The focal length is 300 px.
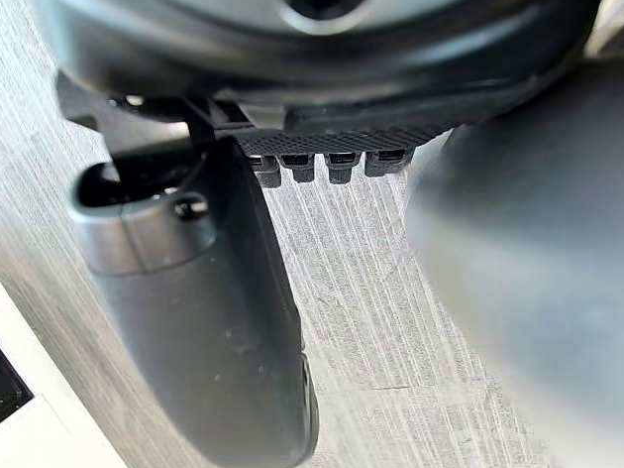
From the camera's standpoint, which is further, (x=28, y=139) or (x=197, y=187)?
(x=28, y=139)

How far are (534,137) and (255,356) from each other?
8.1 centimetres

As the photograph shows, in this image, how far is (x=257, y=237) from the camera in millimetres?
62

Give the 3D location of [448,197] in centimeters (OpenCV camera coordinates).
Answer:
(4.1, -1.1, 9.0)

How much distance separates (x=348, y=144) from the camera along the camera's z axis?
0.296 feet

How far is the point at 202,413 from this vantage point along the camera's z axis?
0.223ft

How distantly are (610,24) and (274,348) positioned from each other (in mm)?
106

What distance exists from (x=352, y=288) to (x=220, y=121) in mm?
732

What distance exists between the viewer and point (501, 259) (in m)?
0.076

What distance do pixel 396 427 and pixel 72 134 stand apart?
1.243 m

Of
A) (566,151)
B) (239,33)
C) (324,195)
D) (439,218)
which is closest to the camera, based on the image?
(239,33)

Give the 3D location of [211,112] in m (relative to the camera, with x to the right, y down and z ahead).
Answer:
(-0.019, -0.022, 0.056)

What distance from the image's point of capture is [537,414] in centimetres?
7.8

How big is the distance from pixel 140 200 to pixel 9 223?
4.708 ft

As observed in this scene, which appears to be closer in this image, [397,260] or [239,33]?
[239,33]

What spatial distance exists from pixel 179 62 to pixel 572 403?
103 millimetres

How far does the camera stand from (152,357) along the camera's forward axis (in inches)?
2.31

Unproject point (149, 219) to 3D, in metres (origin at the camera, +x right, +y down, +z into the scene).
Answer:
(-0.025, -0.002, 0.047)

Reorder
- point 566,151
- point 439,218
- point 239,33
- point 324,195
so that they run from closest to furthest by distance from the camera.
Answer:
1. point 239,33
2. point 566,151
3. point 439,218
4. point 324,195

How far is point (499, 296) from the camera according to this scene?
0.077 metres

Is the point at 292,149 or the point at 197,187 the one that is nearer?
the point at 197,187

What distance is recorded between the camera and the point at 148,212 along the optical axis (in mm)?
47

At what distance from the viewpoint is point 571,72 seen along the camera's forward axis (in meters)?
0.064
